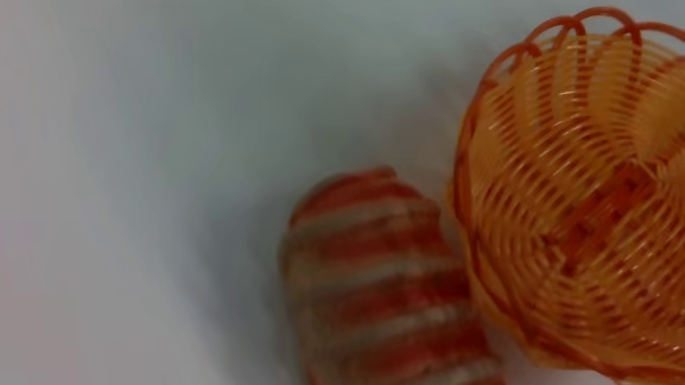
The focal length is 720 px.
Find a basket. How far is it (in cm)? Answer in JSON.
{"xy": [585, 195], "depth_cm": 27.4}
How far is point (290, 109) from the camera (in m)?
0.28
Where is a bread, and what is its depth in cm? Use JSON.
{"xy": [388, 295], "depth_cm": 21.8}
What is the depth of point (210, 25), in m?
0.28
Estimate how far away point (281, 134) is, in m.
0.27
